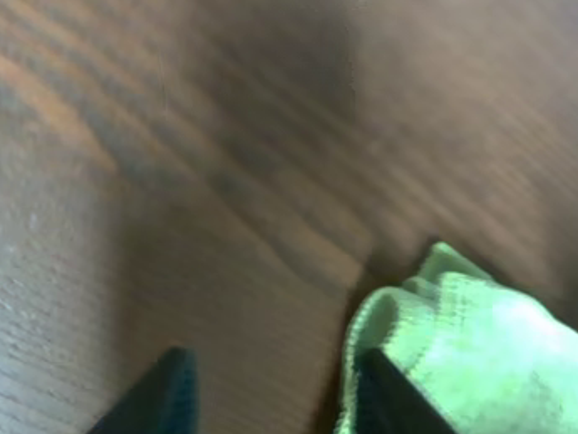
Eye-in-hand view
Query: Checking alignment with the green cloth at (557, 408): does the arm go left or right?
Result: right
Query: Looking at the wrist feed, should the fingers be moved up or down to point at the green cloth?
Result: down
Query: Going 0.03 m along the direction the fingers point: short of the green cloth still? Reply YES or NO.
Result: YES.
